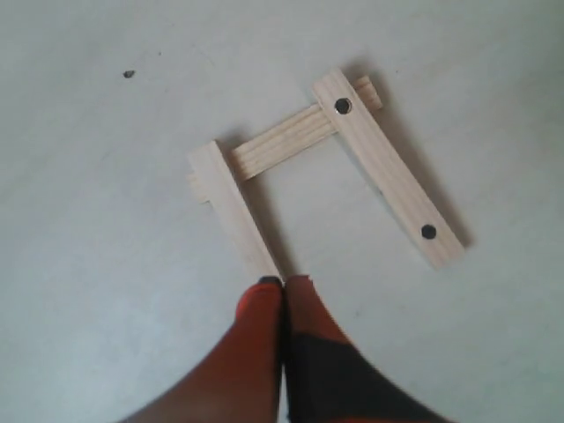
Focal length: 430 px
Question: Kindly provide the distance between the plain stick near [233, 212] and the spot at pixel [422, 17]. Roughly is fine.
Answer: About 135 mm.

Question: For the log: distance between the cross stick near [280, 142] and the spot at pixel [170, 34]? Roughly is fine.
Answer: Best guess: 87 mm.

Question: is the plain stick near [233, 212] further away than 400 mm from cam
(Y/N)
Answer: N.

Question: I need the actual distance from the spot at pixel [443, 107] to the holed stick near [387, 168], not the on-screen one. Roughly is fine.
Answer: roughly 41 mm

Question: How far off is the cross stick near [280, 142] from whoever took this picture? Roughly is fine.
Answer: I'd estimate 222 mm.

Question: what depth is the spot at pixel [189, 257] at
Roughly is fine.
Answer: It's 241 mm away.

